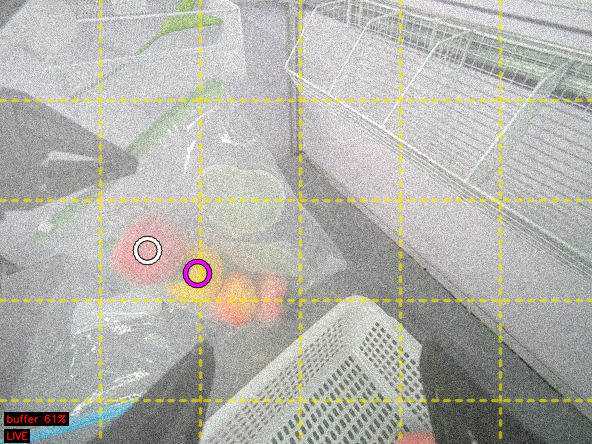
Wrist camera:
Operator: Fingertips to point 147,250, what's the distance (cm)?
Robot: approximately 23.4 cm
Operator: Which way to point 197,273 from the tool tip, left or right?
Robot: left
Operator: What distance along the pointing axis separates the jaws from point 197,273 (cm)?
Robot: approximately 17.4 cm
